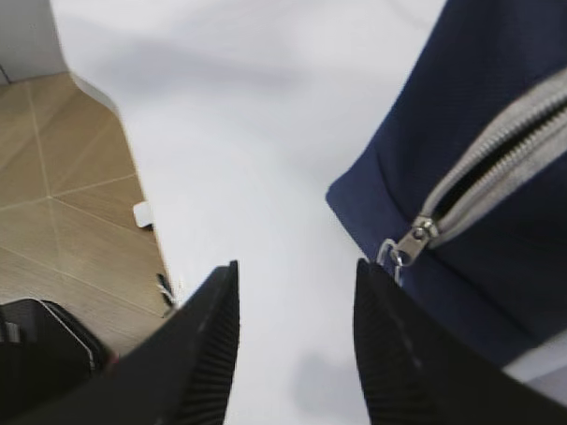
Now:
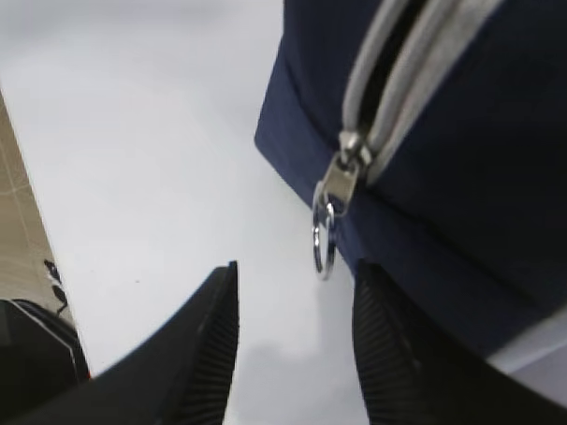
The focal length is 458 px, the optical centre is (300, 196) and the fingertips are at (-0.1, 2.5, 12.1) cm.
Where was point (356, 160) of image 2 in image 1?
[427, 234]
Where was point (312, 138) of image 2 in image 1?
[391, 212]
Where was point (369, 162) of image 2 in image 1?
[435, 236]
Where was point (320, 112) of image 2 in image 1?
[403, 198]
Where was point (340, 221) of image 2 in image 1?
[404, 269]
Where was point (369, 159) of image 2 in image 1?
[435, 234]
